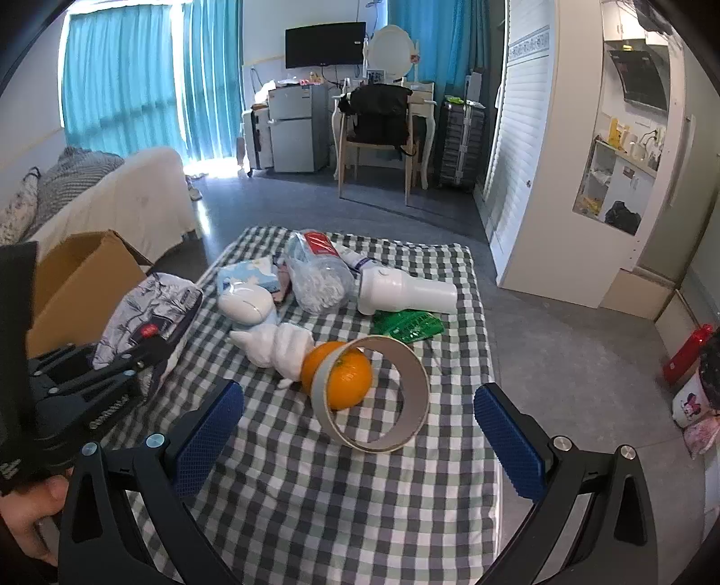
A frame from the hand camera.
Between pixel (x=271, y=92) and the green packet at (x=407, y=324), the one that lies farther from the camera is pixel (x=271, y=92).
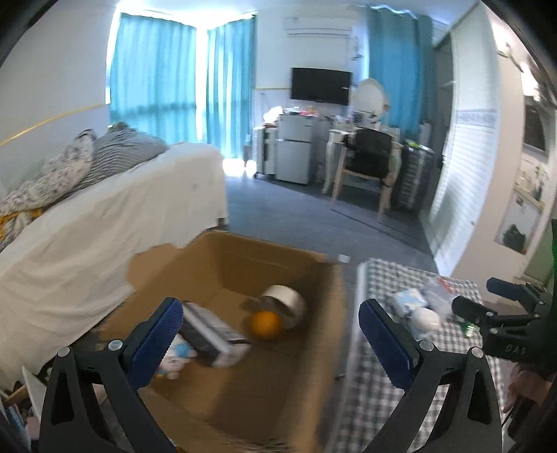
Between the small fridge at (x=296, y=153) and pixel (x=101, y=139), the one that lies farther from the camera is the small fridge at (x=296, y=153).
